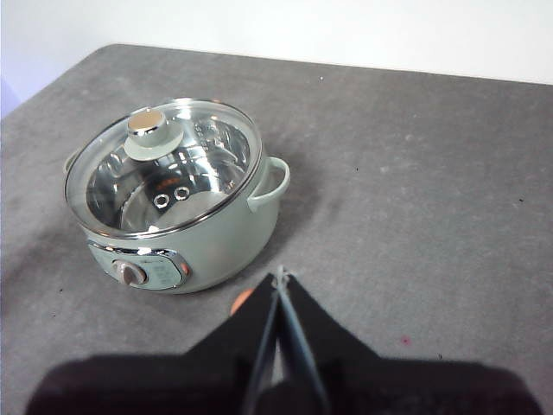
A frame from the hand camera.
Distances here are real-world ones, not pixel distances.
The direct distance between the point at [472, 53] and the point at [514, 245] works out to 36.9 cm.
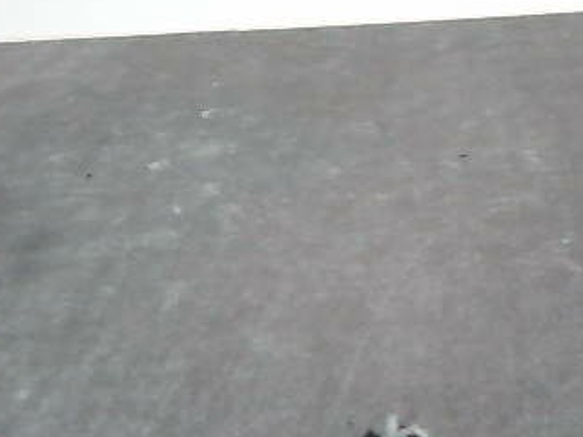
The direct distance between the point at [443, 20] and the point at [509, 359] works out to 46.5 cm.
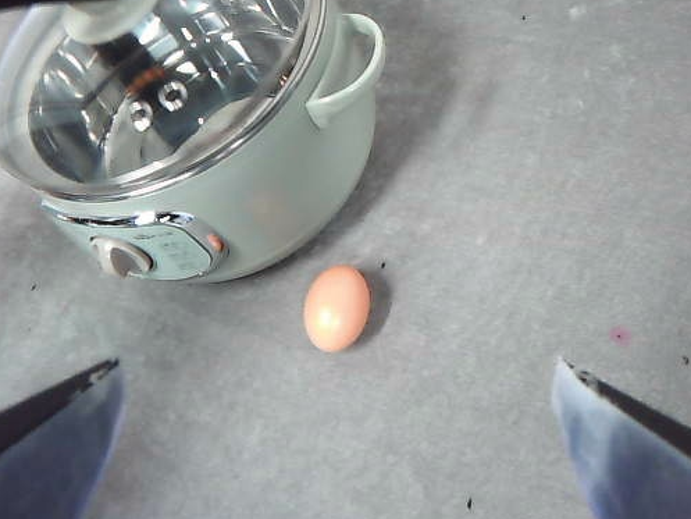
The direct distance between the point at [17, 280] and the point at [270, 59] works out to 28.2 cm.
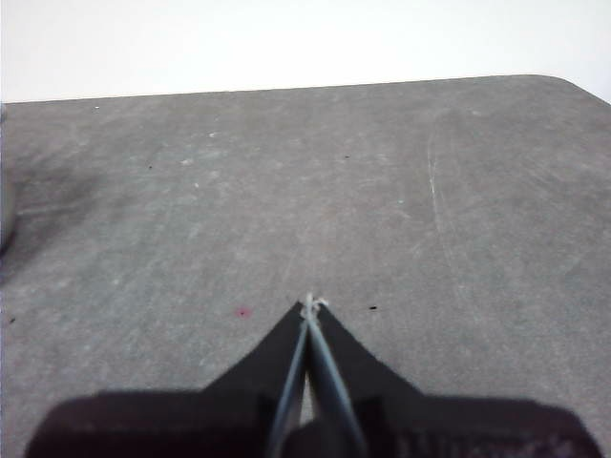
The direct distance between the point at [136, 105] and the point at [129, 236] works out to 37.8 cm.
